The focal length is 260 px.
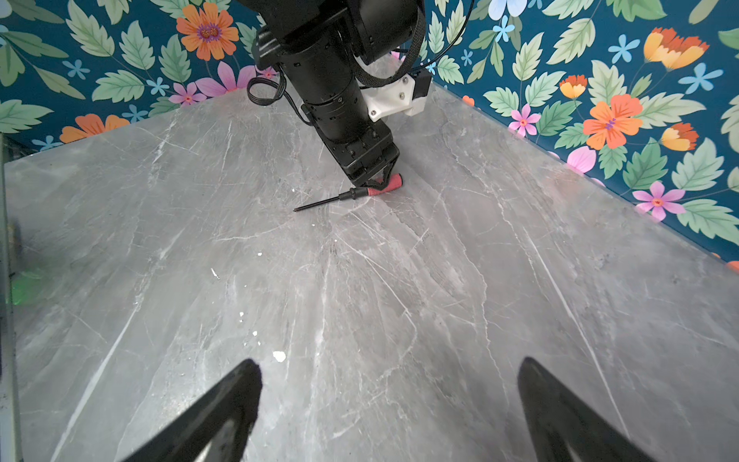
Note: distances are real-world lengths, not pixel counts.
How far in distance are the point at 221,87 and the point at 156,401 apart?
551 millimetres

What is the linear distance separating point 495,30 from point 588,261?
400 millimetres

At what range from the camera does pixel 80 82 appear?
42.1cm

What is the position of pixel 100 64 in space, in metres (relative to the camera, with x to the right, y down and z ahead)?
(-0.468, -0.241, 0.424)

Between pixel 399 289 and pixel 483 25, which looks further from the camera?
pixel 483 25

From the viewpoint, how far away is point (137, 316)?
10.87 inches

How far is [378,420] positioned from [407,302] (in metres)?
0.11

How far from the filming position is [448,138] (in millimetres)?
475

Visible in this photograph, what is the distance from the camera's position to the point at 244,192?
38.3 cm

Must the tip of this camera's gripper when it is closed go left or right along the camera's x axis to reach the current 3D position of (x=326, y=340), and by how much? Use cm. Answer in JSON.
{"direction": "left", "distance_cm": 6.1}

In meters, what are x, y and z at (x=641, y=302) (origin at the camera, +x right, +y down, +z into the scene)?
(0.309, 0.091, 0.313)

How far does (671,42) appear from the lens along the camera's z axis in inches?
12.55

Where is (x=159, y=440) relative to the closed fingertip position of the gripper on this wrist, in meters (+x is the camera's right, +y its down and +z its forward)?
(-0.050, -0.004, -0.036)

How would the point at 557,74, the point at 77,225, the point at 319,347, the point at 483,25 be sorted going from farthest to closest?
the point at 483,25 → the point at 557,74 → the point at 77,225 → the point at 319,347

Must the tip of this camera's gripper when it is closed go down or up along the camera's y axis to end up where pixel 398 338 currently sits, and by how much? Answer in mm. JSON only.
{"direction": "down", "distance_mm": 66}

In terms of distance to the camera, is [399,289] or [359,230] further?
[359,230]

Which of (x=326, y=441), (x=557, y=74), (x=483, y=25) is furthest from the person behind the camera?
(x=483, y=25)

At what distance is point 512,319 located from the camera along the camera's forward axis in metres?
0.29

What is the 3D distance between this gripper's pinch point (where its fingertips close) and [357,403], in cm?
18.5

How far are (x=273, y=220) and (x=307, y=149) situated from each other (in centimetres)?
14.5

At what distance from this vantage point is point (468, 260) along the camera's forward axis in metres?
0.34

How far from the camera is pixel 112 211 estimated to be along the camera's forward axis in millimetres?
352

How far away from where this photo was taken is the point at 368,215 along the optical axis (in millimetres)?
368

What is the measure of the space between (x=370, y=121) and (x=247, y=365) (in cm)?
25.2

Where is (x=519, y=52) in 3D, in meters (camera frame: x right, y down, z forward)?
(0.233, -0.277, 0.452)

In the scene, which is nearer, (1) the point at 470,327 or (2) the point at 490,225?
(1) the point at 470,327

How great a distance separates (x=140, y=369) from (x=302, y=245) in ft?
0.62
